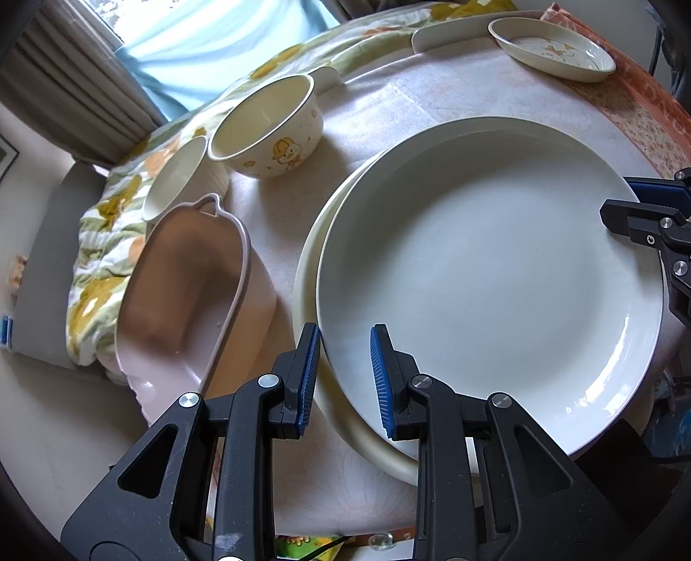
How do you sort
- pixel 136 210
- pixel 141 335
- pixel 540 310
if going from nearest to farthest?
1. pixel 540 310
2. pixel 141 335
3. pixel 136 210

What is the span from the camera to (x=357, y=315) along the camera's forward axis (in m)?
0.14

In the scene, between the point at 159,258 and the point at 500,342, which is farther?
the point at 159,258

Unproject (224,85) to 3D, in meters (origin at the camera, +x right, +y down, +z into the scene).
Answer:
(-0.637, -0.948, 1.057)

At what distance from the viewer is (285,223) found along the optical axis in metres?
0.22

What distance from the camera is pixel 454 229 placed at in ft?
0.49

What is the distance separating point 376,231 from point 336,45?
96.6cm

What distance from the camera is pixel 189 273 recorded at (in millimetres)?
220

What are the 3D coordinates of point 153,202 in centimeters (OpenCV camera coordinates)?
(-23.8, -7.9, 26.1)

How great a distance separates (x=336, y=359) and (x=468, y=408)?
0.07 m

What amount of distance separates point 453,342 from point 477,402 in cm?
6.2

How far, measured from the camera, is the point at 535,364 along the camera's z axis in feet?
0.34

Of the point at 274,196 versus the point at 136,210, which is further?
the point at 136,210

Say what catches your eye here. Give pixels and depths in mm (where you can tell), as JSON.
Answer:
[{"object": "white plate", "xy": [488, 276], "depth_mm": 134}, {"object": "larger cream plate", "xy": [305, 276], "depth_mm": 145}, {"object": "pink handled dish", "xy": [186, 294], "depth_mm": 221}, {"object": "duck-printed bowl", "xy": [268, 130]}, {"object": "plain white bowl", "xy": [182, 177], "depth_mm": 290}]

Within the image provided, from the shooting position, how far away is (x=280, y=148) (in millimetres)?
196

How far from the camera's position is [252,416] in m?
0.06

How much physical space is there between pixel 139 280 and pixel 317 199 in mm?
179

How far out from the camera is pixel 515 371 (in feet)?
0.36
